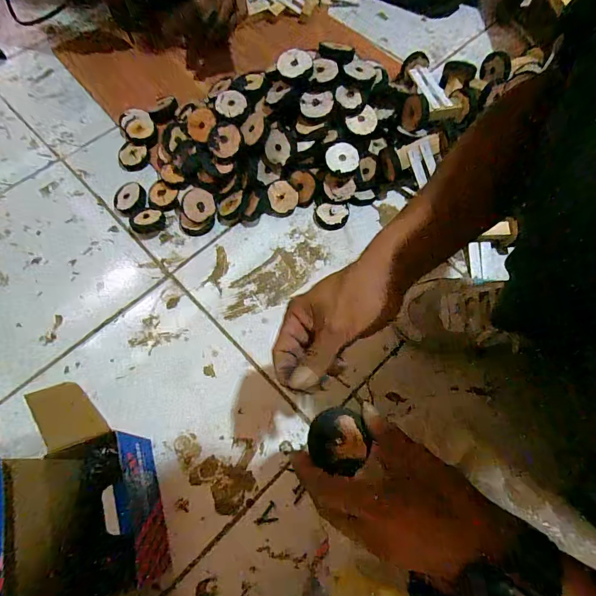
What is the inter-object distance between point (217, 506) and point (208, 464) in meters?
0.046

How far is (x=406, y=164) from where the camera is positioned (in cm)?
54.8

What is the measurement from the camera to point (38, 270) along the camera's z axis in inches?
21.23

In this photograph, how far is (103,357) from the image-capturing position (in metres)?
0.490

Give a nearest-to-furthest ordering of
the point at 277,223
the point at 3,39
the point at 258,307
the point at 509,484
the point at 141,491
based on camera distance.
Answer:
the point at 509,484 → the point at 141,491 → the point at 258,307 → the point at 277,223 → the point at 3,39

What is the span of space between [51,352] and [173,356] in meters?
0.160

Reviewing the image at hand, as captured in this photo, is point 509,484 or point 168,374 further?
point 168,374

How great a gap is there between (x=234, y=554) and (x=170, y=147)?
1.815ft

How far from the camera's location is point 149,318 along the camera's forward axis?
0.515 metres

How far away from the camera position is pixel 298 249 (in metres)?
0.557

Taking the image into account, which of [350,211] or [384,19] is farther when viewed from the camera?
[384,19]

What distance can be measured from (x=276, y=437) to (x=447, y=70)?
2.077 ft

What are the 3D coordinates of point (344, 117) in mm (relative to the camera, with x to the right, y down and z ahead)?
(68, -262, 542)

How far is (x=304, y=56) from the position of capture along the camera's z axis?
514 mm

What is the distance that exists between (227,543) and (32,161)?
2.118 feet

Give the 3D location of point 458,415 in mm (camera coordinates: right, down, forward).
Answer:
(185, 135, 431)

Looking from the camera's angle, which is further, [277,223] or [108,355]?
[277,223]

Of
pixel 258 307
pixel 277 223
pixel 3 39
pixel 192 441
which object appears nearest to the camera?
pixel 192 441

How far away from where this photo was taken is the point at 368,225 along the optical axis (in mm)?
572

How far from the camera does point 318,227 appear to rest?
1.870 ft

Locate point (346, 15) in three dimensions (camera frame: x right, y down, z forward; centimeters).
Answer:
(10.0, -58.8, 77.7)

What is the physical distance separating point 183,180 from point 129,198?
88 mm

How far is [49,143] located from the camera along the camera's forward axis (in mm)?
634
